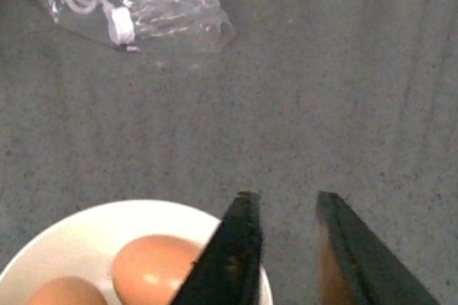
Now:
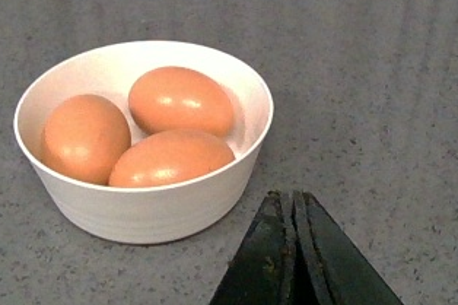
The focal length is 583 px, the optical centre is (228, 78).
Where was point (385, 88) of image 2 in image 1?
[394, 226]
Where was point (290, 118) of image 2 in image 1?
[292, 275]
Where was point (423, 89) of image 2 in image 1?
[436, 228]
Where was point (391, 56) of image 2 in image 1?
[400, 178]
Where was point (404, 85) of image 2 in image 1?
[415, 222]
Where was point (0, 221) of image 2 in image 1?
out of view
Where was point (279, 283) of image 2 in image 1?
on the gripper
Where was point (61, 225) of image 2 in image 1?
out of view
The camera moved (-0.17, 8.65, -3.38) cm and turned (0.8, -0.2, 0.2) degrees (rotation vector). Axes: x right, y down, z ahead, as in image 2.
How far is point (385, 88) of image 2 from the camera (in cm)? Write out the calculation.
Same point in image 1: (394, 226)
Lens distortion: small
With the camera's turn undone = (394, 226) rotated by (-0.8, 0.2, -0.2) degrees = (397, 234)
Shift in y = 234 - 88 = 146 px
Pixels from centre = 234 - 78 = 156 px
Depth = (focal length * move down - pixels from centre * move ahead) / shift = (583 * 8.65 - 156 * (-3.38)) / 146 = (5042.95 - (-527.28)) / 146 = 5570.23 / 146 = 38.2 cm
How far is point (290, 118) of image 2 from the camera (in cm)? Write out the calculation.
Same point in image 1: (292, 275)
Lens distortion: small
With the camera's turn undone = (292, 275) rotated by (-0.8, 0.2, -0.2) degrees = (295, 284)
Shift in y = 284 - 118 = 166 px
Pixels from centre = 284 - 78 = 206 px
Depth = (focal length * move down - pixels from centre * move ahead) / shift = (583 * 8.65 - 206 * (-3.38)) / 166 = (5042.95 - (-696.28)) / 166 = 5739.23 / 166 = 34.6 cm
